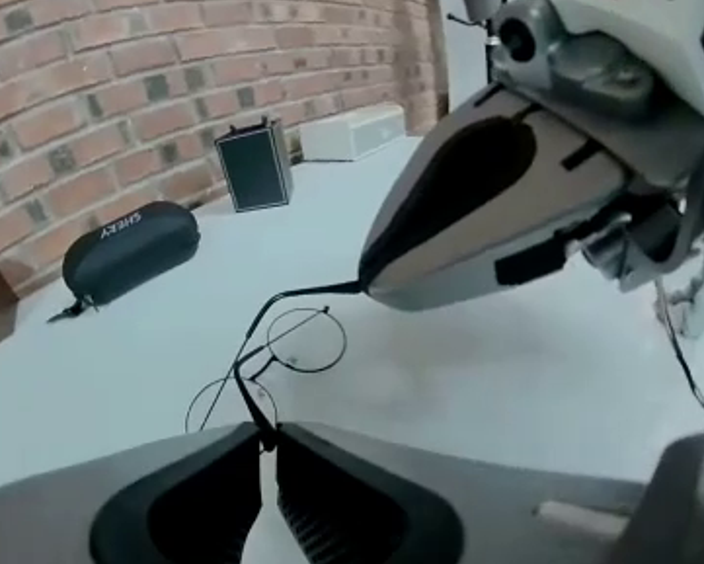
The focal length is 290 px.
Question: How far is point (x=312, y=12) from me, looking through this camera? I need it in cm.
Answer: Roughly 57.5 cm from the viewpoint.

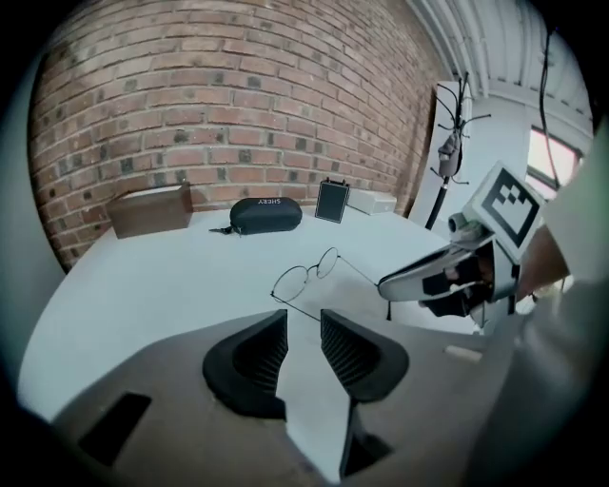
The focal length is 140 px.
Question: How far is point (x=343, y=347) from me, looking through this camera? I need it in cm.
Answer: Roughly 8.1 cm from the viewpoint.

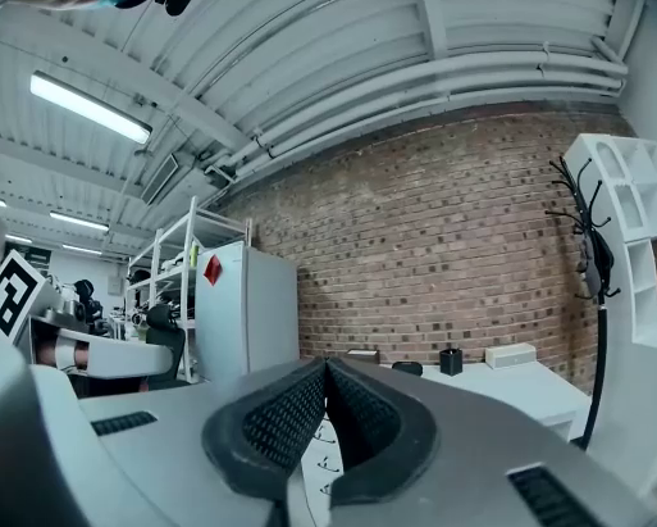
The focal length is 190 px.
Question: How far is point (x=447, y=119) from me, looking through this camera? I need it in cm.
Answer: Roughly 118.1 cm from the viewpoint.

